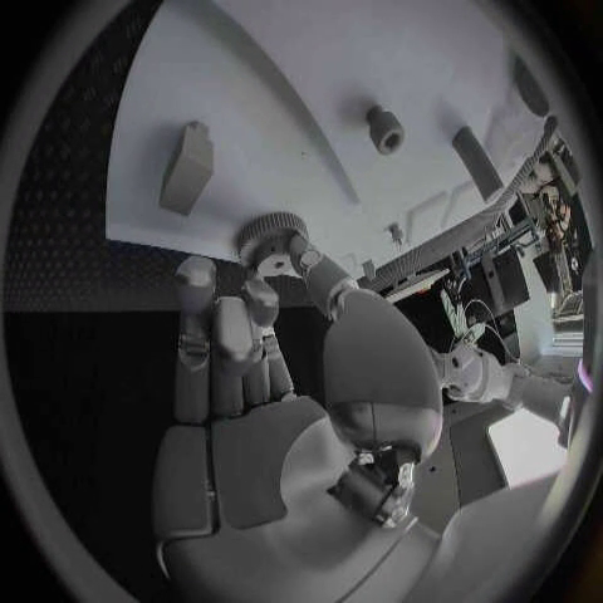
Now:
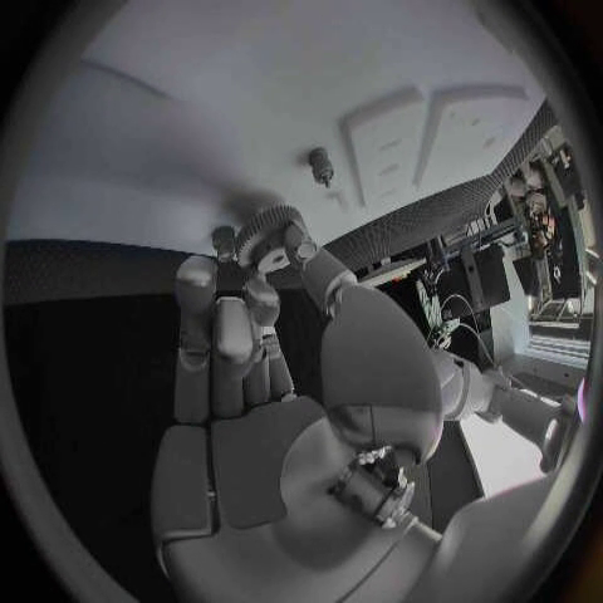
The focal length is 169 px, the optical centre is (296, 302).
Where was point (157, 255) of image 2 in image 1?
[275, 279]
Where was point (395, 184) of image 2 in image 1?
[428, 229]
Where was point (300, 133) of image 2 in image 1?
[390, 217]
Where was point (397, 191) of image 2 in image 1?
[428, 232]
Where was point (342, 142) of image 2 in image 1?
[405, 218]
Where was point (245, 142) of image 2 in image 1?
[366, 222]
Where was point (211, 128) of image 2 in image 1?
[357, 216]
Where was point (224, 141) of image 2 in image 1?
[358, 222]
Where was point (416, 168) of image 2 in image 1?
[441, 219]
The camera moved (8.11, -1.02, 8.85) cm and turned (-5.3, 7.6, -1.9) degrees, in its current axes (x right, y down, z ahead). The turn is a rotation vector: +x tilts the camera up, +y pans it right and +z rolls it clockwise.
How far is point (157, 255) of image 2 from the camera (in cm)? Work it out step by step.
In image 1: (275, 279)
Lens distortion: too large to triangulate
Depth ~ 13.4 cm
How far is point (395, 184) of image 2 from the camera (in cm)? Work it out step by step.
In image 1: (428, 229)
Lens distortion: too large to triangulate
Depth ~ 13.8 cm
